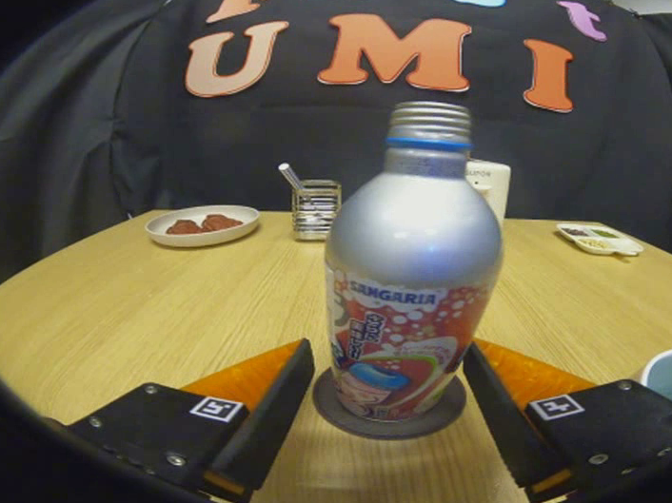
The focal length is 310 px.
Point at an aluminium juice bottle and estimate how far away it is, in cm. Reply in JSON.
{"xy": [415, 266], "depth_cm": 9.9}
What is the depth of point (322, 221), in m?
0.462
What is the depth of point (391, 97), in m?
0.654
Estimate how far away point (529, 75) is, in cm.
61.8
